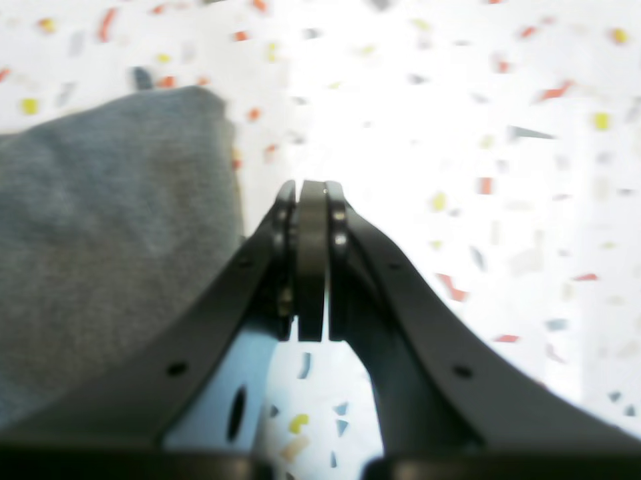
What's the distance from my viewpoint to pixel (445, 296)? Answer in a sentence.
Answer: Measured from the camera, pixel (445, 296) is 0.193 m away.
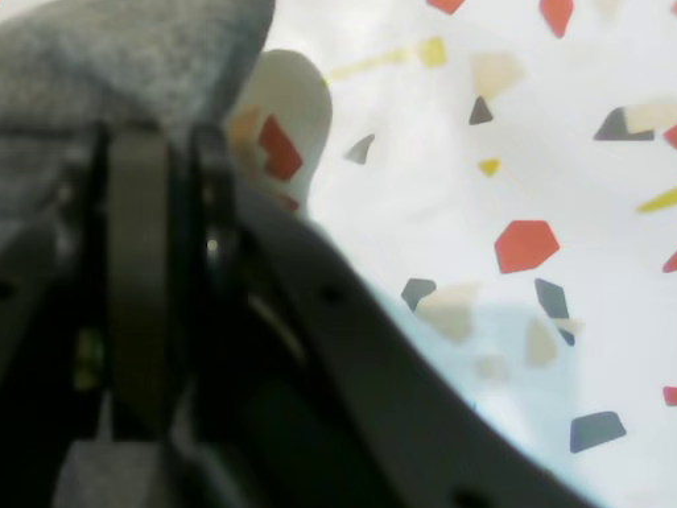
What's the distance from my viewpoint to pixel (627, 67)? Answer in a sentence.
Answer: Measured from the camera, pixel (627, 67) is 0.185 m away.
